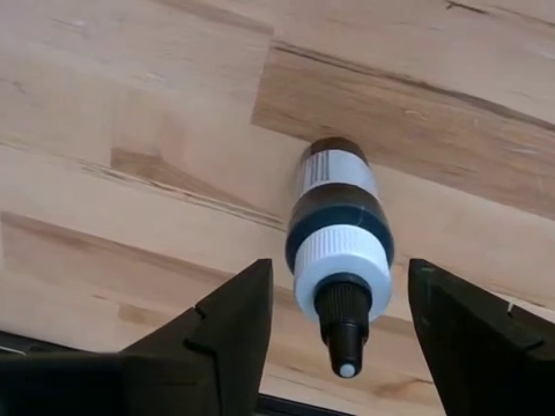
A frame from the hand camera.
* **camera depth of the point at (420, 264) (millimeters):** 98
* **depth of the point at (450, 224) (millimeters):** 193
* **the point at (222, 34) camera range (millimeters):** 165
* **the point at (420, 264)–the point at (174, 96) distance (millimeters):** 136
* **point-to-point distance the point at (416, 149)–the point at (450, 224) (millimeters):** 47
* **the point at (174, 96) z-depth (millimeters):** 179
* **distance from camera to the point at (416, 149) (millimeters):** 177
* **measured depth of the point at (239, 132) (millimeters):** 183
